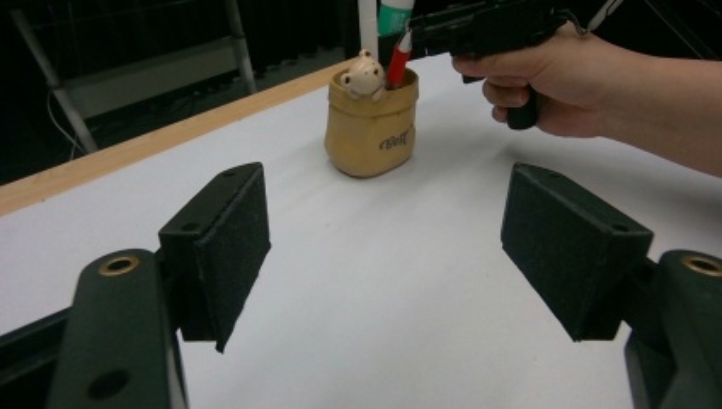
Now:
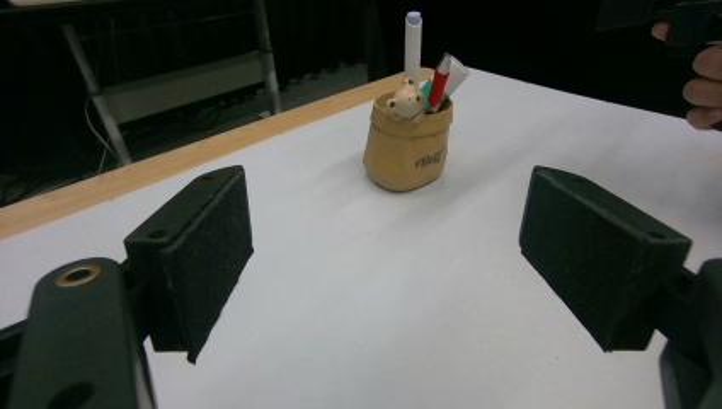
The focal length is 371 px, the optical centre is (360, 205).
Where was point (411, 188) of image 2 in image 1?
[377, 173]
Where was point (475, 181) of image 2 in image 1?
[447, 162]
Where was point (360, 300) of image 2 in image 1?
[316, 302]
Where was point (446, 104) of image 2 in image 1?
[411, 78]
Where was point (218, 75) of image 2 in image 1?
[189, 64]
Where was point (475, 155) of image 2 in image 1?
[448, 135]
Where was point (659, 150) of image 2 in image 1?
hidden
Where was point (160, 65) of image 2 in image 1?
[127, 55]
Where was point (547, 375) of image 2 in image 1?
[523, 378]
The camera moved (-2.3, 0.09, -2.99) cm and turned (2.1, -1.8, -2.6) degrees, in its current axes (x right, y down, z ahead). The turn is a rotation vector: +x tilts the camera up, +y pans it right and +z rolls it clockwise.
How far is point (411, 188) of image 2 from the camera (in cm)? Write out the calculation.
Match in image 1: (377, 173)
Lens distortion: small
With the camera's turn undone = (377, 173) rotated by (-2.1, 1.8, 2.6) degrees = (390, 188)
Parallax in x = 390 - 411 = -21 px
Pixels from centre = 390 - 360 = 30 px
Depth = (focal length * move right - pixels from centre * move ahead) / parallax = (371 * (-2.3) - 30 * (-2.99)) / (-21) = (-853.3 - (-89.7)) / (-21) = -763.6 / (-21) = 36.4 cm
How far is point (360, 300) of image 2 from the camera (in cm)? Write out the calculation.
Match in image 1: (316, 302)
Lens distortion: small
With the camera's turn undone = (316, 302) rotated by (-2.1, 1.8, 2.6) degrees = (323, 314)
Parallax in x = 323 - 360 = -37 px
Pixels from centre = 323 - 360 = -37 px
Depth = (focal length * move right - pixels from centre * move ahead) / parallax = (371 * (-2.3) - (-37) * (-2.99)) / (-37) = (-853.3 - 110.63) / (-37) = -963.93 / (-37) = 26.1 cm
